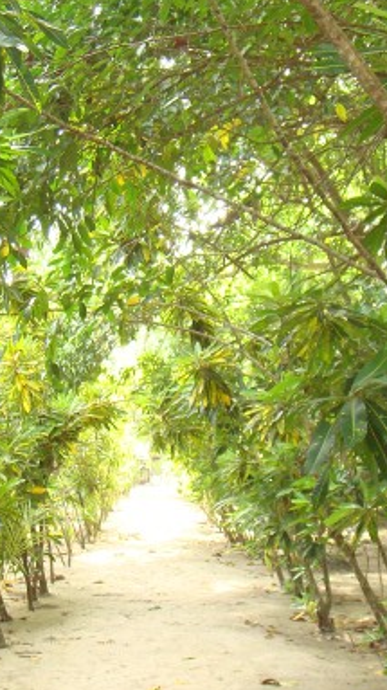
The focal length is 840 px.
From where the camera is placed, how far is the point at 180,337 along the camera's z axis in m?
6.55

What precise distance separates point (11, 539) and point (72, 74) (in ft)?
10.5

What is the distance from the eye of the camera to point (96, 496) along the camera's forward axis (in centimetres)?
1271

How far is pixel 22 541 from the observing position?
6.13m

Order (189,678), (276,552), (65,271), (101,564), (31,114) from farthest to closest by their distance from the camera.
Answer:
(101,564) → (276,552) → (189,678) → (65,271) → (31,114)

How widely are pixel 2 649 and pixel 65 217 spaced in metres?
4.09

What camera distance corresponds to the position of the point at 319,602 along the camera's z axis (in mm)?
6217

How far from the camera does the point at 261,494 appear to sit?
626cm

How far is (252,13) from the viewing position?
8.09 feet

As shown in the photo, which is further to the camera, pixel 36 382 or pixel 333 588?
pixel 333 588

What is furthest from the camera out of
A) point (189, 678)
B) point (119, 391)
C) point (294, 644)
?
point (119, 391)

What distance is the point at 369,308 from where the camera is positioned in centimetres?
303

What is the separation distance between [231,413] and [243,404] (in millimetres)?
119

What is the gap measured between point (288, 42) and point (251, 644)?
4.46 meters

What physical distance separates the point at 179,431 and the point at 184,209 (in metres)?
3.79

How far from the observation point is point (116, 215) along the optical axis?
338 centimetres

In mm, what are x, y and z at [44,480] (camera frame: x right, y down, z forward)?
(-1275, 1149, 7157)

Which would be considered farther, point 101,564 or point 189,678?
point 101,564

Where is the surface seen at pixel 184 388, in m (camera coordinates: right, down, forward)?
(-0.07, 0.31, 6.17)

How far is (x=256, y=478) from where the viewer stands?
6.20 meters

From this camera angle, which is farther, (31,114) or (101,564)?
(101,564)

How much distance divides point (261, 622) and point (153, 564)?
4545 mm

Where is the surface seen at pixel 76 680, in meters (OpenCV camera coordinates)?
(-0.69, 1.98, 5.02)
